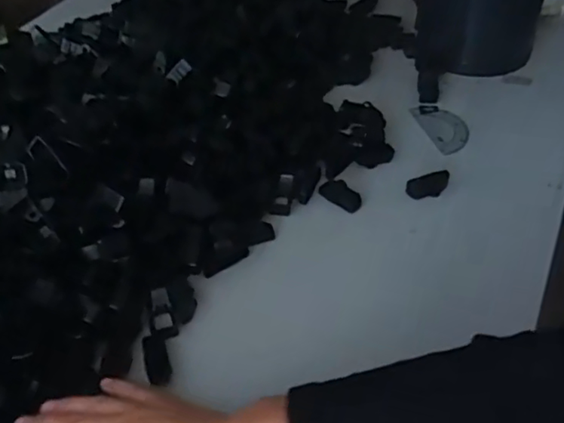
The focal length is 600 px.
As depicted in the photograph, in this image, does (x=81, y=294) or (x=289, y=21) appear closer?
(x=81, y=294)

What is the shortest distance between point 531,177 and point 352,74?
25.6 centimetres

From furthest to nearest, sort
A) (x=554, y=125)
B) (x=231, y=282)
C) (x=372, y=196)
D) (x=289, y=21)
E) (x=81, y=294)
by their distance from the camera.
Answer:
(x=289, y=21) > (x=554, y=125) > (x=372, y=196) > (x=231, y=282) > (x=81, y=294)

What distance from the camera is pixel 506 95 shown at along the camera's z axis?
738 mm

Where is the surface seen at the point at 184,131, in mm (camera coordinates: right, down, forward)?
(-98, -81, 606)

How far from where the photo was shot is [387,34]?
2.752 feet

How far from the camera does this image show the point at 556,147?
0.67 meters

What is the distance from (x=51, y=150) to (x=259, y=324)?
0.24m

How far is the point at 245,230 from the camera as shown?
0.57 m

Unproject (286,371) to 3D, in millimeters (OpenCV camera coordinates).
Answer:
(4, 129, 488)

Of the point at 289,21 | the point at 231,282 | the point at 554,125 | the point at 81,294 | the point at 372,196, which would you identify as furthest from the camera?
the point at 289,21

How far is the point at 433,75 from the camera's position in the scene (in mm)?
757

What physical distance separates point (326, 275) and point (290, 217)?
7.4cm

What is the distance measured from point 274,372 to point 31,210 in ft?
0.82

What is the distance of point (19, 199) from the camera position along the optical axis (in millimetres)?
522

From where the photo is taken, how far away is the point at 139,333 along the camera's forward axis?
49.9 centimetres

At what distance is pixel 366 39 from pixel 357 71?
0.08 meters

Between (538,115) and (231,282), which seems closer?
(231,282)

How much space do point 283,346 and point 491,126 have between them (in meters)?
0.37

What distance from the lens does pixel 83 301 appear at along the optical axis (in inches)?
18.68

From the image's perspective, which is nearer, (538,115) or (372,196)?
(372,196)

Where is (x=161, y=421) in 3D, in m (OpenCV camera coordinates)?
(-0.080, 0.139, 0.399)

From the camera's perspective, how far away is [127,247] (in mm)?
535
